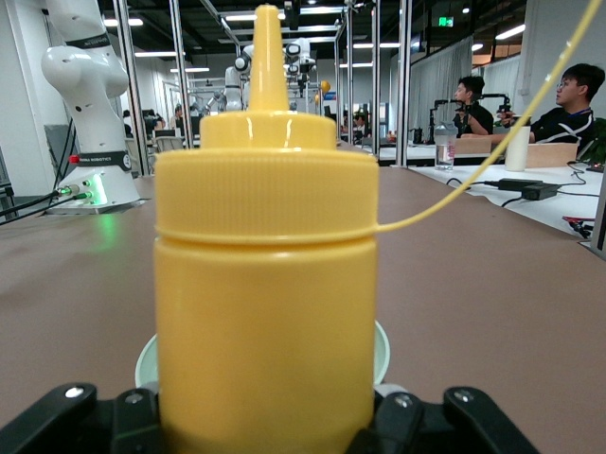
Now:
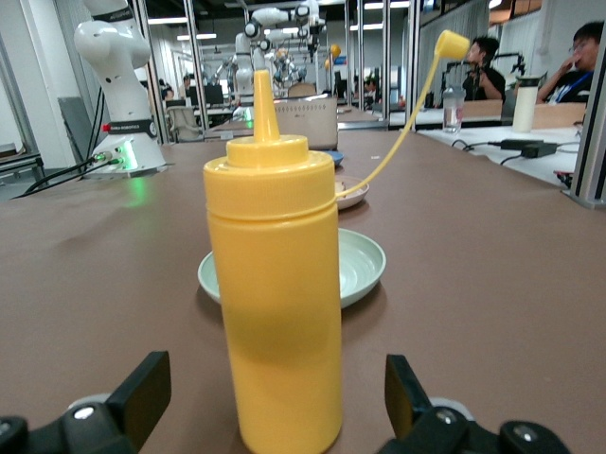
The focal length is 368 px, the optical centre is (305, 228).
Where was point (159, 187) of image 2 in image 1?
[127, 226]
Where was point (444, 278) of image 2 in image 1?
[464, 369]
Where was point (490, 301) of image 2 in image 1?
[533, 412]
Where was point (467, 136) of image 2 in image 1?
[460, 174]
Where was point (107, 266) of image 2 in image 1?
[30, 339]
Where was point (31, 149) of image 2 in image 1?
[2, 178]
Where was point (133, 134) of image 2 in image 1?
[103, 167]
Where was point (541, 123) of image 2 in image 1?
[534, 162]
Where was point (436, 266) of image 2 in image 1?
[450, 348]
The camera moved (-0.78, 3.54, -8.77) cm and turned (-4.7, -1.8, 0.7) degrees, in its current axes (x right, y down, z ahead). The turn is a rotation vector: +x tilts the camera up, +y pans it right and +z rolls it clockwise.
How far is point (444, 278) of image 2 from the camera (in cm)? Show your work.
Match in image 1: (464, 369)
Lens distortion: small
With the camera's turn undone = (464, 369) rotated by (4.7, 1.8, -0.7) degrees = (475, 335)
Shift in y = 335 - 278 = 57 px
Pixels from centre = 335 - 228 = 107 px
Depth = (focal length * move down - pixels from centre * move ahead) / shift = (368 * 3.54 - 107 * (-8.77)) / 57 = (1302.72 - (-938.39)) / 57 = 2241.11 / 57 = 39.3 cm
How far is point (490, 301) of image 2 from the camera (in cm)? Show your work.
Match in image 1: (533, 412)
Lens distortion: small
With the camera's turn undone = (533, 412) rotated by (4.7, 1.8, -0.7) degrees = (543, 376)
Shift in y = 376 - 301 = 75 px
Pixels from centre = 376 - 228 = 148 px
Depth = (focal length * move down - pixels from centre * move ahead) / shift = (368 * 3.54 - 148 * (-8.77)) / 75 = (1302.72 - (-1297.96)) / 75 = 2600.68 / 75 = 34.7 cm
